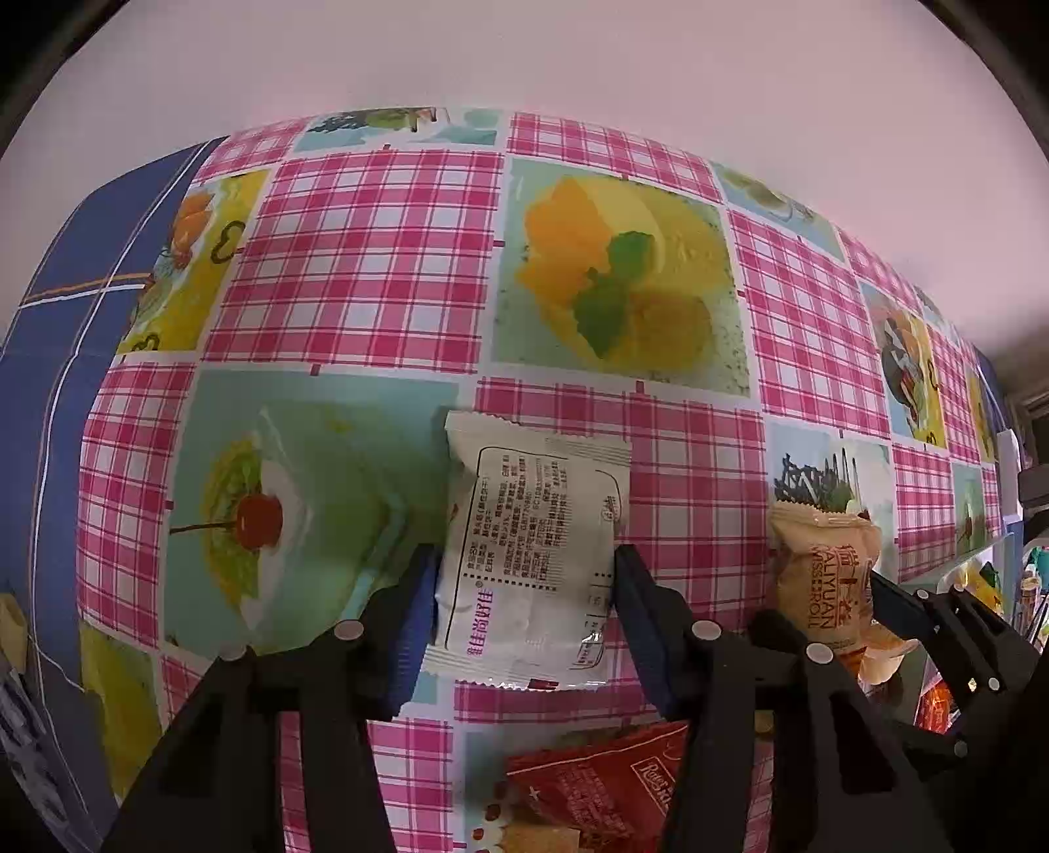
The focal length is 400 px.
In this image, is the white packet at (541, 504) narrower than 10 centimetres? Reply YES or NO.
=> YES
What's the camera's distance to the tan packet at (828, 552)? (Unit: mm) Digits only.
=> 111
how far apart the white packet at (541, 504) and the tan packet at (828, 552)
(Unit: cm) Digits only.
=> 10.7
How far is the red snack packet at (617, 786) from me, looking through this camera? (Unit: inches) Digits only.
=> 3.5
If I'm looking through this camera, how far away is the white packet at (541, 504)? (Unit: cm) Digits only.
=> 11.4
